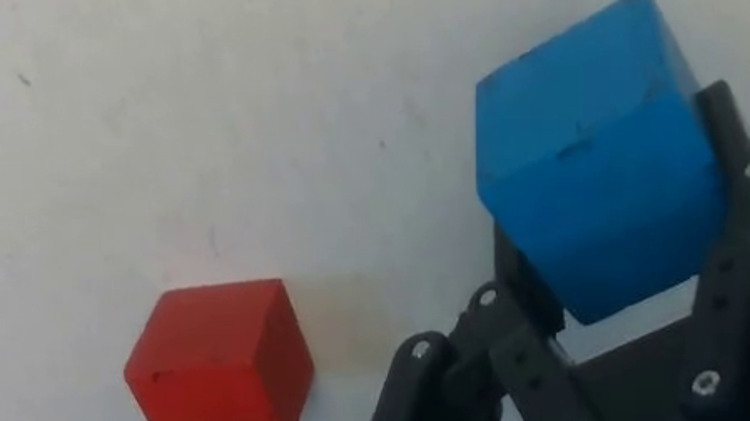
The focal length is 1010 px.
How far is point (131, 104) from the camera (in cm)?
35.8
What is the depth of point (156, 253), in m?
0.399
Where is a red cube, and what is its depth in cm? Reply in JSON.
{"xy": [221, 368], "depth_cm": 36.7}
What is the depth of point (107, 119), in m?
0.363
